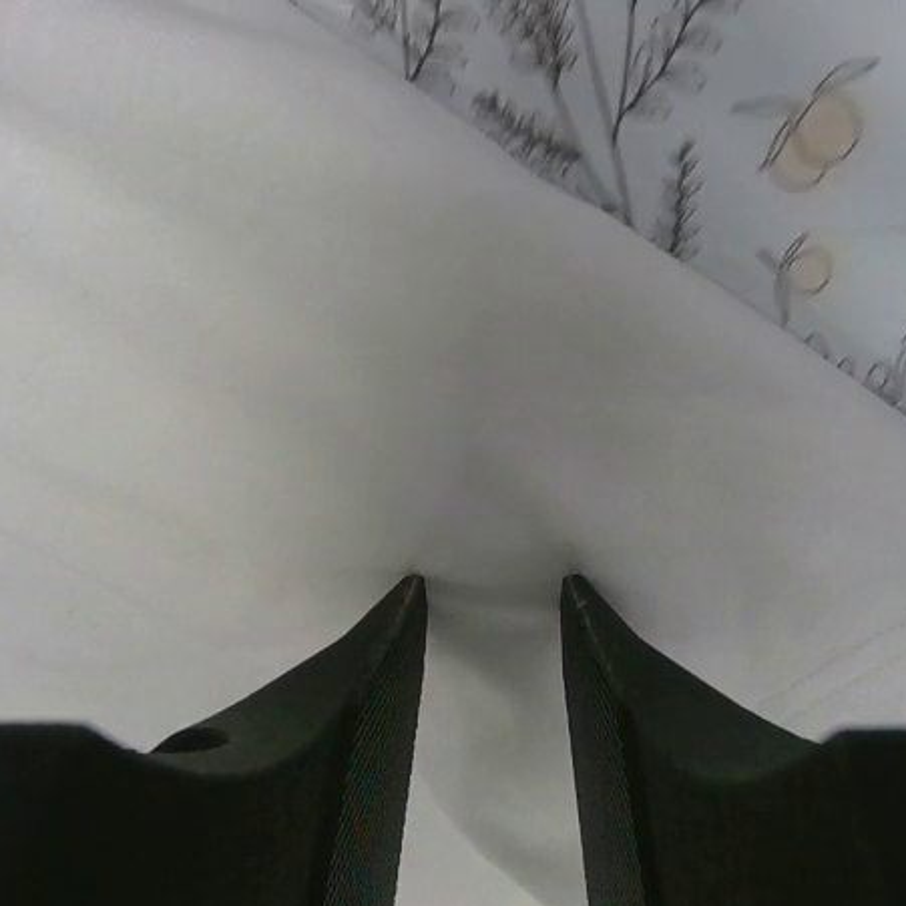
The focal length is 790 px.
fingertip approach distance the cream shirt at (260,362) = 0.8 inches.
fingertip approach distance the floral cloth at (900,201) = 1.1 inches.
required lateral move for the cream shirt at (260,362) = Left.
